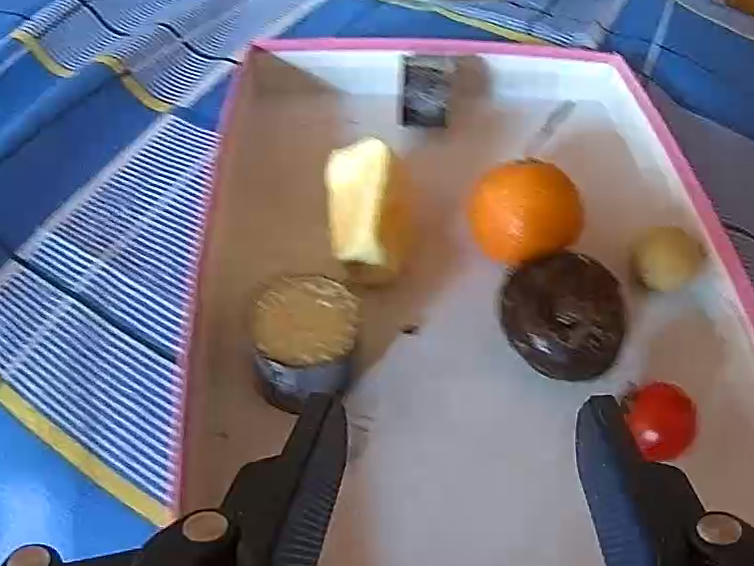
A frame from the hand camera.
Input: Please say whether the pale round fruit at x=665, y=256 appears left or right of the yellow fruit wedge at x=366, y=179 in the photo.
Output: right
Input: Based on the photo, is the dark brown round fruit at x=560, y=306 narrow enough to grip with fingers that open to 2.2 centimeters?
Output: no
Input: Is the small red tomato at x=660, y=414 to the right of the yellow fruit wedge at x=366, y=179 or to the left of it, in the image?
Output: right
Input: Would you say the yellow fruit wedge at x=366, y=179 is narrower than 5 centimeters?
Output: yes
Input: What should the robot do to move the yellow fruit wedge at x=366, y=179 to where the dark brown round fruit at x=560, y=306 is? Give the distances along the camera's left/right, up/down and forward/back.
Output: right 6.4 centimeters, down 4.2 centimeters and back 1.2 centimeters
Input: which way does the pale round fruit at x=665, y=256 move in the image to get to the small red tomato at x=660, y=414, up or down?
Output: down
